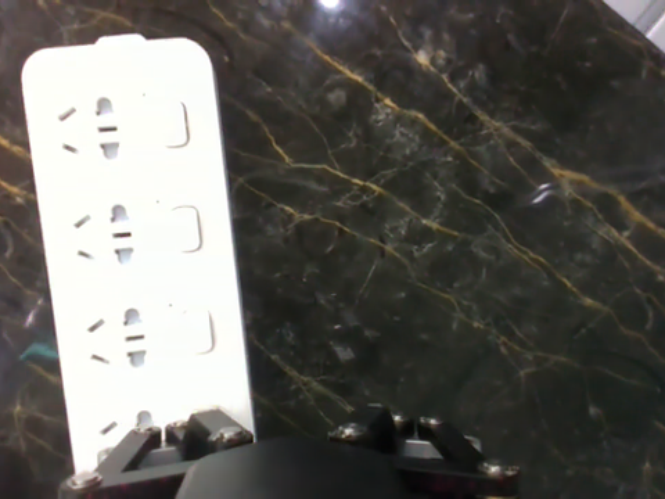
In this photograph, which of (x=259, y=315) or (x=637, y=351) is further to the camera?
(x=637, y=351)

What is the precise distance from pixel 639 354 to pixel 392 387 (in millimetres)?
121

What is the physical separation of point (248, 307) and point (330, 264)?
42mm

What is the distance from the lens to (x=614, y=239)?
304 millimetres

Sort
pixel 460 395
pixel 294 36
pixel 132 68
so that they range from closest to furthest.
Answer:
pixel 132 68 → pixel 294 36 → pixel 460 395

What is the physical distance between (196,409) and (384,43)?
179 millimetres

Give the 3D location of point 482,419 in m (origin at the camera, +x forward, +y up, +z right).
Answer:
(0.302, -0.080, 0.071)

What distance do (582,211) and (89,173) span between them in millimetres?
221

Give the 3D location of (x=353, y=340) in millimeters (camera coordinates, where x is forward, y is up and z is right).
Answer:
(291, -42, 10)

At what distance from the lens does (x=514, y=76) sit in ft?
0.958

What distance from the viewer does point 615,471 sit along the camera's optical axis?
0.313m

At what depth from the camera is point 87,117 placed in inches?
9.47

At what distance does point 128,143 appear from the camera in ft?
0.797

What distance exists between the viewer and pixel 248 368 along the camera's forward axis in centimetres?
26.0

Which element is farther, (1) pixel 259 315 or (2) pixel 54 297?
(1) pixel 259 315

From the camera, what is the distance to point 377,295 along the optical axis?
29.1 cm

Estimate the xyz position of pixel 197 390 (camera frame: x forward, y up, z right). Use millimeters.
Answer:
(254, -57, -55)

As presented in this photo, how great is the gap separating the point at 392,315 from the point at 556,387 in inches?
3.42

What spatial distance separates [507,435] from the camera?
0.304 metres

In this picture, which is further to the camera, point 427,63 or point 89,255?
point 427,63

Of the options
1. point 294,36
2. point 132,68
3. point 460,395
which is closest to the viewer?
point 132,68

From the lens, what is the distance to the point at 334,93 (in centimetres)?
28.2

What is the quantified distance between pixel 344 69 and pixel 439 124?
0.165 feet
